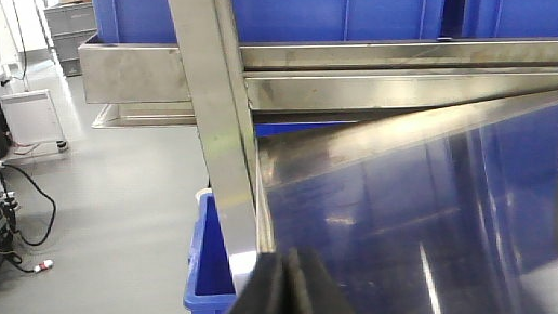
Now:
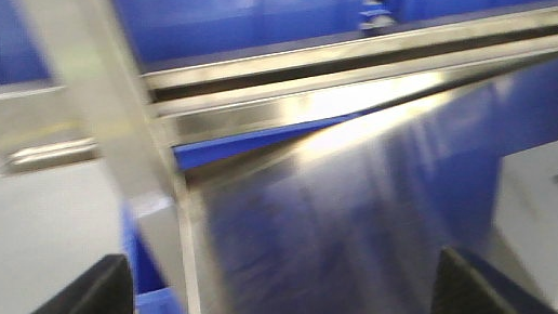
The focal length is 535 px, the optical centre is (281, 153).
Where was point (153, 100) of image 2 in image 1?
[244, 69]
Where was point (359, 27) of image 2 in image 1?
[435, 38]
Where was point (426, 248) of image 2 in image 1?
[486, 183]
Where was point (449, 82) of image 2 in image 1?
[517, 90]
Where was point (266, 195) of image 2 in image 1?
[332, 151]
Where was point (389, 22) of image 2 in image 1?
[463, 38]
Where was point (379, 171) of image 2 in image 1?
[443, 140]
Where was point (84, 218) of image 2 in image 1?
[143, 289]
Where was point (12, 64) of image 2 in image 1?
[133, 37]
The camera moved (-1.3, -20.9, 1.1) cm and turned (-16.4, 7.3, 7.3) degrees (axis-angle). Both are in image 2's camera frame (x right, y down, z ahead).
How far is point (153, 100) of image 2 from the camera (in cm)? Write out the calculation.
Match in image 1: (244, 69)
Lens distortion: small
Without the rotation = (244, 69) rotated by (16.4, -7.3, -7.3) degrees = (145, -92)
Parallax in y = -92 − 100 = -192 px
Pixels from centre = -92 − 153 = -245 px
Depth = (focal length × move down − pixels from centre × move ahead) / parallax = (535 × (-20.9) − (-245) × 1.1) / (-192) = (-11181.5 − (-269.5)) / (-192) = -10912 / (-192) = 56.8 cm
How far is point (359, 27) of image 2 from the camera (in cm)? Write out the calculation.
Match in image 1: (435, 38)
Lens distortion: small
Without the rotation = (435, 38) rotated by (16.4, -7.3, -7.3) degrees = (349, -148)
Parallax in y = -148 − 27 = -175 px
Pixels from centre = -148 − 153 = -301 px
Depth = (focal length × move down − pixels from centre × move ahead) / parallax = (535 × (-20.9) − (-301) × 1.1) / (-175) = (-11181.5 − (-331.1)) / (-175) = -10850.4 / (-175) = 62.0 cm
